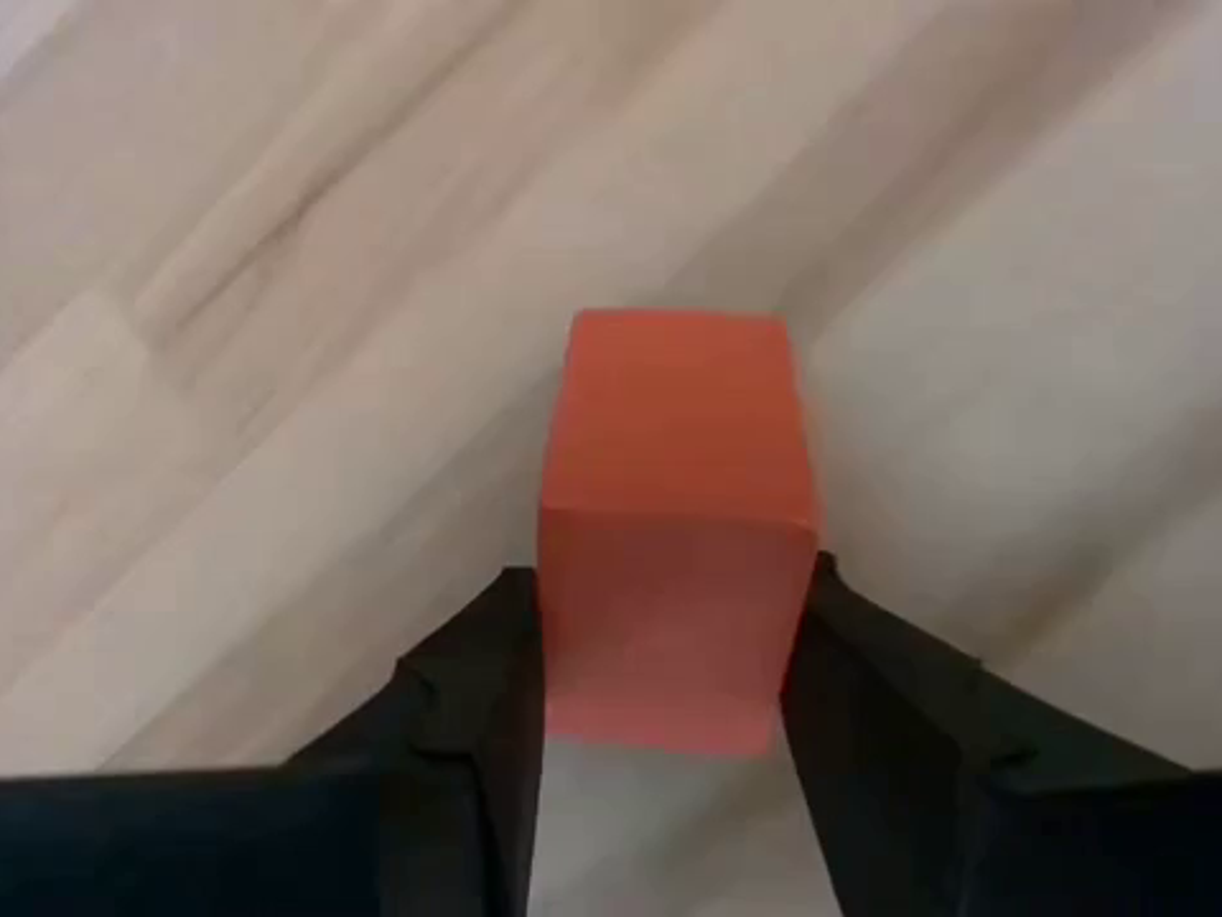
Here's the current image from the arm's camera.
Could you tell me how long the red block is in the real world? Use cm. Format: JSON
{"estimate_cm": 5.4}
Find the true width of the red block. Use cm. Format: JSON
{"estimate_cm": 2.8}
